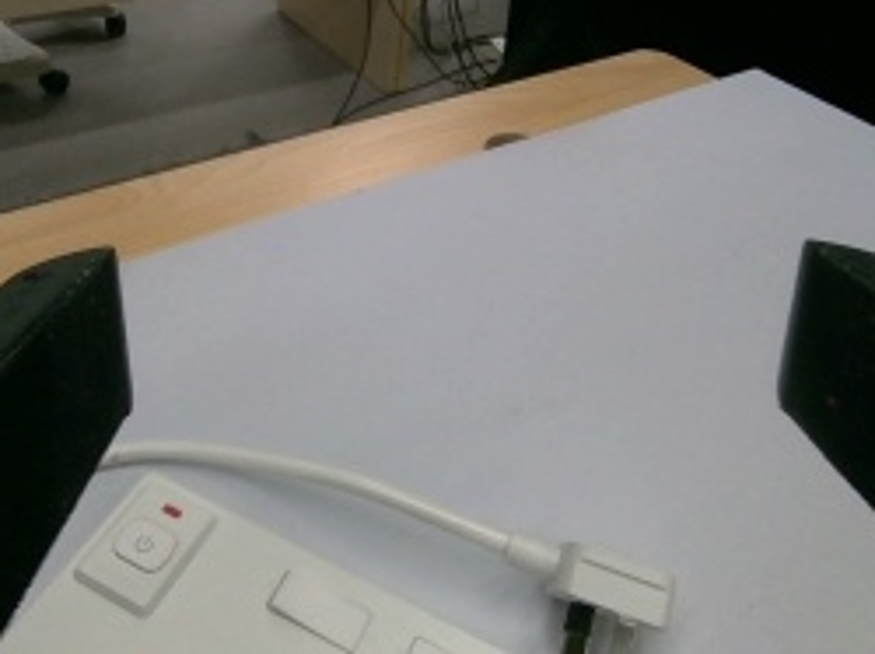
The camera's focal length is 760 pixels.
What would the plug at [600, 578] measure tip to tip?
A) 0.05 m
B) 0.04 m
C) 0.08 m
B) 0.04 m
is the plug at [600, 578] thinner than 0.041 m across
A) Yes
B) No
A) Yes
please estimate depth for the plug at [600, 578]
A) 0.52 m
B) 1.14 m
C) 2.50 m
D) 0.24 m
D) 0.24 m
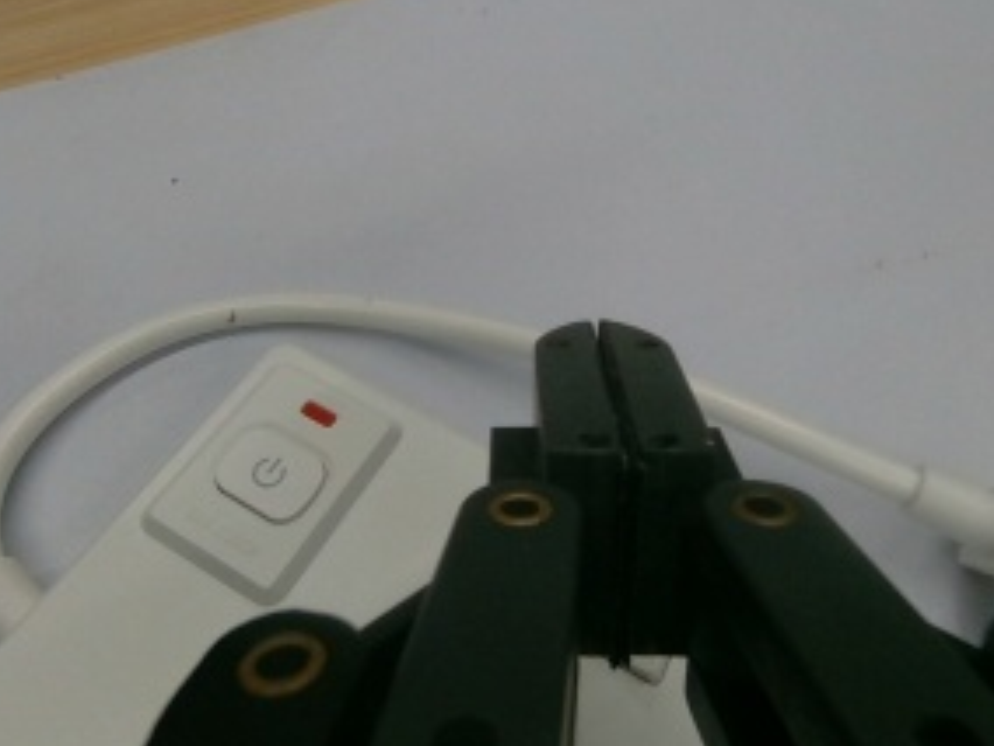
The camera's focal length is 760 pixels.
is the power button at [267, 471] thinner than 0.045 m across
A) No
B) Yes
B) Yes
please estimate depth for the small red indicator at [313, 411]
A) 0.04 m
B) 0.14 m
C) 0.09 m
D) 0.06 m
B) 0.14 m
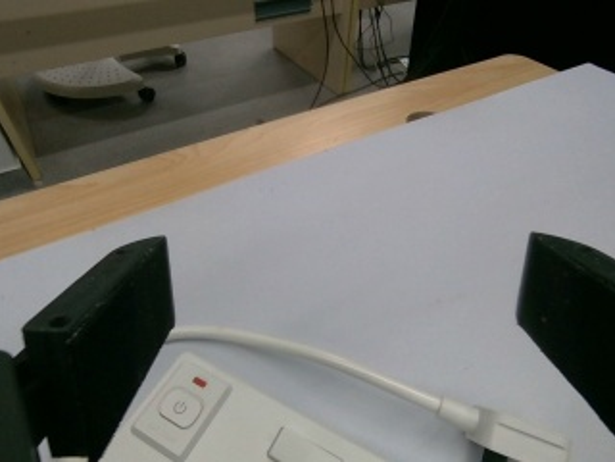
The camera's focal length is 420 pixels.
please estimate depth for the power button at [179, 407]
A) 0.08 m
B) 0.06 m
C) 0.13 m
D) 0.19 m
D) 0.19 m
